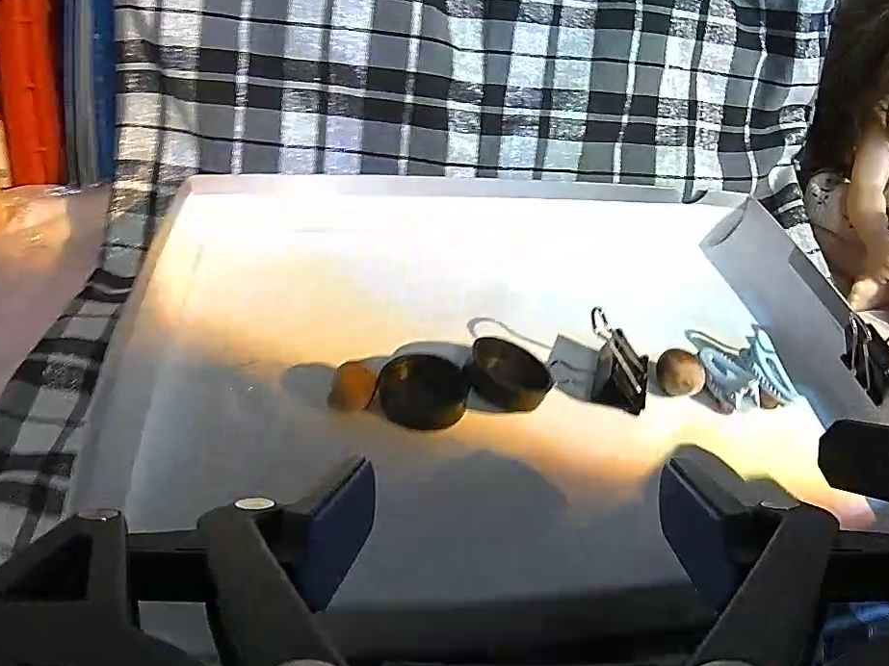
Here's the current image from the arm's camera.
[request] Does the dark puck located at (x=421, y=391) span more than 20 mm in width?
[A] Yes
[B] No
[reply] [A] Yes
[request] Looking at the frame, which way is the dark puck located at (x=421, y=391) from the white tray located at (x=517, y=530), up or down?
[A] down
[B] up
[reply] [B] up
